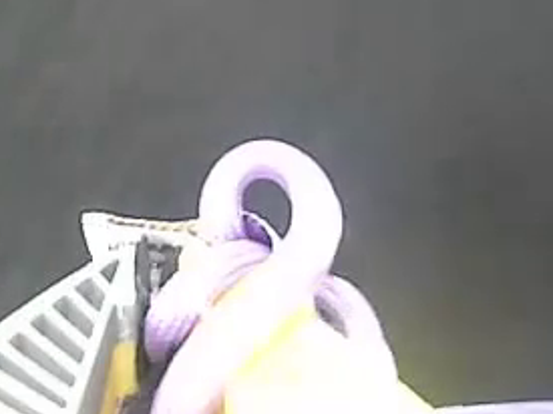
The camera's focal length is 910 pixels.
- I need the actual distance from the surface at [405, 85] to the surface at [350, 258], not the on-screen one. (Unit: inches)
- approx. 2.4 in
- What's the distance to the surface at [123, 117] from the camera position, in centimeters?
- approx. 30.5 cm
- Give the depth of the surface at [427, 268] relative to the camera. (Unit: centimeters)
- approx. 30.9 cm
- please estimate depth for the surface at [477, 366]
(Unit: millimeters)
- approx. 309 mm
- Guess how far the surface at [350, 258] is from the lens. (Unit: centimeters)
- approx. 30.8 cm
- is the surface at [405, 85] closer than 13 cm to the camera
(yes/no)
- no
